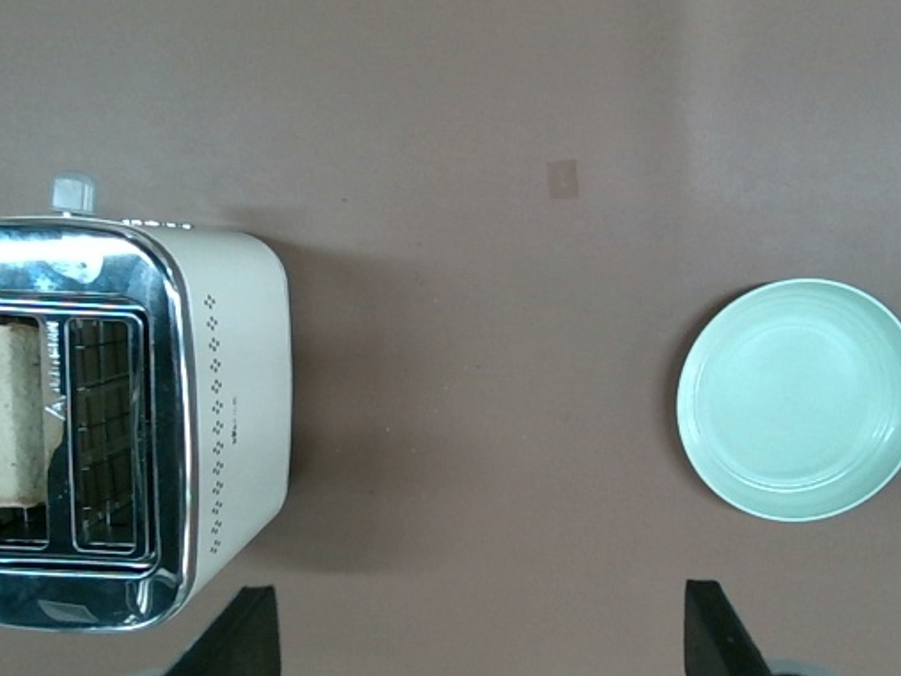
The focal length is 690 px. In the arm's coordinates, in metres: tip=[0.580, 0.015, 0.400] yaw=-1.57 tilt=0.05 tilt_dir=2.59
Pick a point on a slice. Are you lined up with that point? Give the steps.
Slice: at (0, 456)
Where the gripper would land: (530, 349)
Gap right in the image ≈ -0.296 m
Gap up in the image ≈ -0.029 m
Image right, in the arm's axes = (cos(yaw), sin(yaw)) = (cos(-1.57), sin(-1.57)) = (0.001, -1.000)
Image up, in the arm's axes = (-sin(yaw), cos(yaw)) = (1.000, 0.001)
Move = gap right × image right + gap up × image up = -0.296 × (0.001, -1.000) + (-0.029) × (1.000, 0.001) = (-0.029, 0.296) m
Target = tip + move = (0.580, 0.015) + (-0.029, 0.296) = (0.551, 0.311) m
Length of the move = √((-0.029)² + 0.296²) = 0.297 m
Lined up (within 0.02 m)? 0.297 ≥ 0.02, so no
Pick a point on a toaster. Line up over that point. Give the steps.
Toaster: at (162, 318)
Where the gripper would land: (530, 349)
Gap right in the image ≈ -0.203 m
Gap up in the image ≈ 0.047 m
Image right, in the arm's axes = (cos(yaw), sin(yaw)) = (cos(-1.57), sin(-1.57)) = (0.001, -1.000)
Image up, in the arm's axes = (-sin(yaw), cos(yaw)) = (1.000, 0.001)
Move = gap right × image right + gap up × image up = -0.203 × (0.001, -1.000) + 0.047 × (1.000, 0.001) = (0.047, 0.203) m
Target = tip + move = (0.580, 0.015) + (0.047, 0.203) = (0.627, 0.218) m
Length of the move = √(0.047² + 0.203²) = 0.208 m
Lined up before moving (within 0.02 m)? 0.208 ≥ 0.02, so no
